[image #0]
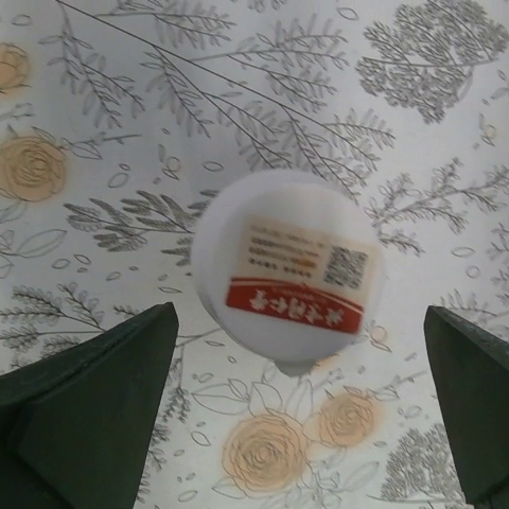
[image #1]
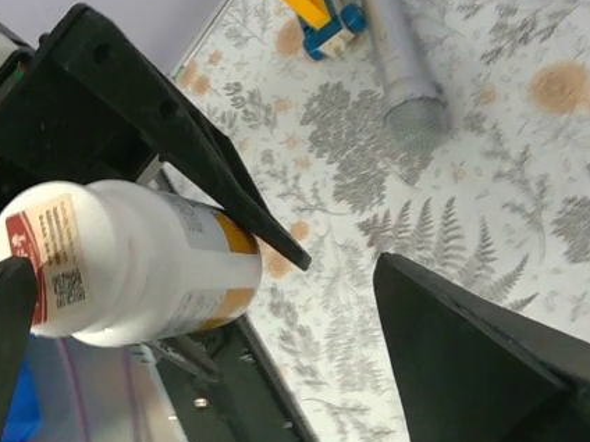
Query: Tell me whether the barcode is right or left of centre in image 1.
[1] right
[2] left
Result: 2
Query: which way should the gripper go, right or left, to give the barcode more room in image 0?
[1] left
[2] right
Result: 1
